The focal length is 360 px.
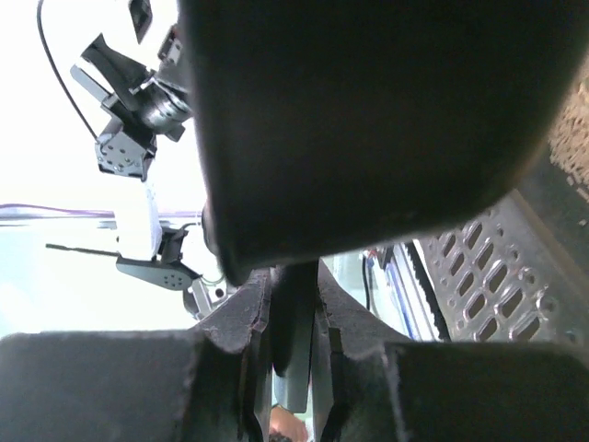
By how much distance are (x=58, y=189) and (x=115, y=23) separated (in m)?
0.728

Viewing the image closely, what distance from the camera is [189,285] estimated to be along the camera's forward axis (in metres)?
0.593

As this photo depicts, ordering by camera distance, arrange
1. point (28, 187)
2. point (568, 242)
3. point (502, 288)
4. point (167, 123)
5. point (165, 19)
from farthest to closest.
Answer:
1. point (28, 187)
2. point (167, 123)
3. point (165, 19)
4. point (568, 242)
5. point (502, 288)

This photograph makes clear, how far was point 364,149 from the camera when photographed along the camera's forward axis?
0.051 metres

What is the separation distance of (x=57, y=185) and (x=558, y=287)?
1.037 m

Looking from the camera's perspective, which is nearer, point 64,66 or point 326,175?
point 326,175

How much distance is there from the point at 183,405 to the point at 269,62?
39mm

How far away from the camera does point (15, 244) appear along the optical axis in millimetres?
947

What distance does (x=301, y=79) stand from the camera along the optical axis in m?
0.046

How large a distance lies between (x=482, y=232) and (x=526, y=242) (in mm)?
20

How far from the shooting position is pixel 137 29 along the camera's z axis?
31.6 centimetres

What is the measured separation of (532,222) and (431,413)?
107mm

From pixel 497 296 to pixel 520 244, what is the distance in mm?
20

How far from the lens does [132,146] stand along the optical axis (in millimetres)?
430

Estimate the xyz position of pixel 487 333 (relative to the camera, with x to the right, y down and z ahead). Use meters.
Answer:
(0.067, 0.040, 0.126)

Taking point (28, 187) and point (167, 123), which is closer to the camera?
point (167, 123)

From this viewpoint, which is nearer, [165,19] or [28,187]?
[165,19]

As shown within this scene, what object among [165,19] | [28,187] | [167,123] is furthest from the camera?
[28,187]

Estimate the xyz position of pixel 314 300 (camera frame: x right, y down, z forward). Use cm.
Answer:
(0.5, 2.2, 9.8)

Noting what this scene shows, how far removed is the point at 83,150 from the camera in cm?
83.7

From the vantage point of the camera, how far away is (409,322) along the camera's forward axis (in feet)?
1.348

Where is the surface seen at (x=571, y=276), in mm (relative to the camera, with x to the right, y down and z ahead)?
(77, 16, 101)

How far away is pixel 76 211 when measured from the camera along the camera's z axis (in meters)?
0.923
